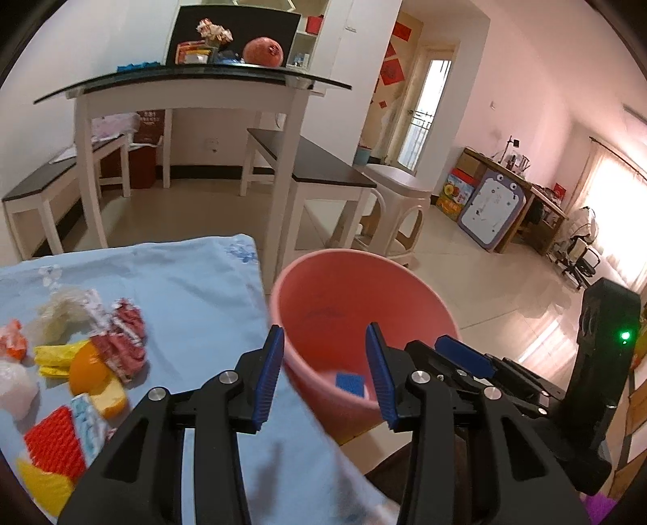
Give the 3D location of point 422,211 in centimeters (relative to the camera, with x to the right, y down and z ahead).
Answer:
(44.7, -25.2, 105.8)

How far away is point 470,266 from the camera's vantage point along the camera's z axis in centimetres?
162.9

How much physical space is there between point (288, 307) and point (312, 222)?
120.9 cm

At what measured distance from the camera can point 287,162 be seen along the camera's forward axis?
62.4cm

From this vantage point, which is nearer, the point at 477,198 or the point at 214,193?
the point at 214,193

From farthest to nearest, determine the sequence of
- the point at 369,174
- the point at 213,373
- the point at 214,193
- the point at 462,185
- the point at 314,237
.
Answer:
1. the point at 462,185
2. the point at 214,193
3. the point at 314,237
4. the point at 369,174
5. the point at 213,373

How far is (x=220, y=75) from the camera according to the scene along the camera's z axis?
0.404 meters

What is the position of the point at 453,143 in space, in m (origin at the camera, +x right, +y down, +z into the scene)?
(1.299, -1.240, 2.042)

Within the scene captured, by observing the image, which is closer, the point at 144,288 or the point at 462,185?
the point at 144,288

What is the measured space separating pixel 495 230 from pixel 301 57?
7.069ft

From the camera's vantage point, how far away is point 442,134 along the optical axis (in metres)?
2.133

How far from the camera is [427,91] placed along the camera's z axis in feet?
8.041

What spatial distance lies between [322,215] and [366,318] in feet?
4.081

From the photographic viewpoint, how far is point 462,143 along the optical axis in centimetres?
205.8

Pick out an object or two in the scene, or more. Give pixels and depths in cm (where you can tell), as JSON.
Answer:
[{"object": "crumpled red-and-white wrapper", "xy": [125, 339], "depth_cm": 16.1}, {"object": "clear plastic bag", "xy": [65, 311]}, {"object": "blue cloth", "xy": [182, 283], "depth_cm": 25.9}, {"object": "pink bin", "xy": [356, 307], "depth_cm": 38.5}, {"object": "yellow wrapper", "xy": [55, 358]}, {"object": "orange peel", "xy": [91, 374]}]

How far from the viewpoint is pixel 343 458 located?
0.516ft

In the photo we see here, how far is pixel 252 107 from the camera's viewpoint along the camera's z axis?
0.497 m

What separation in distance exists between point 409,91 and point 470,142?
1176 millimetres
